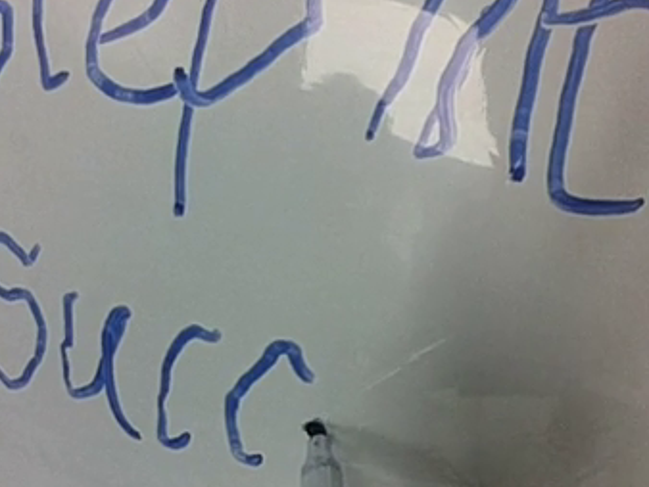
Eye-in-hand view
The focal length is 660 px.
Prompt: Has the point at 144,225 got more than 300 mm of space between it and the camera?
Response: no

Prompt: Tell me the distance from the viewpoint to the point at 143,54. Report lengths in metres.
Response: 0.123 m

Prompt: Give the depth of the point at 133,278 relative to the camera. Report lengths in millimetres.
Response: 139 mm

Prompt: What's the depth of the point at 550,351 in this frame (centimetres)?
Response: 11.5 cm

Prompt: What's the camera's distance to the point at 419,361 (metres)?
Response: 0.124 m

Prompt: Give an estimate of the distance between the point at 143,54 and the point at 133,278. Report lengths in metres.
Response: 0.048 m

